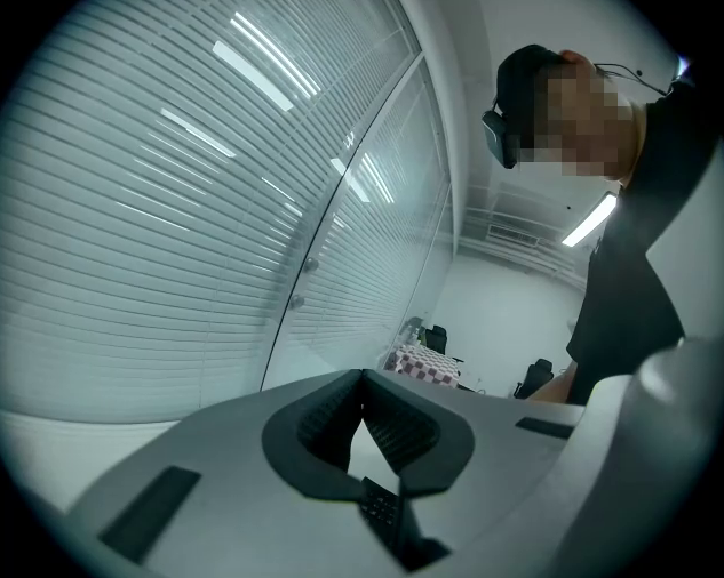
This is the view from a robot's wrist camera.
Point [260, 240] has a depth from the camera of 0.3 m.
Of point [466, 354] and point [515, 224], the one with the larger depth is point [466, 354].
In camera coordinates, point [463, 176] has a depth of 1.9 m.
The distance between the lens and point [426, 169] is 0.9 m.
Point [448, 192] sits 1.5 m from the camera.
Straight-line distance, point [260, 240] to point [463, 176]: 2.7 m.
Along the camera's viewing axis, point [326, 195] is 0.4 m out.
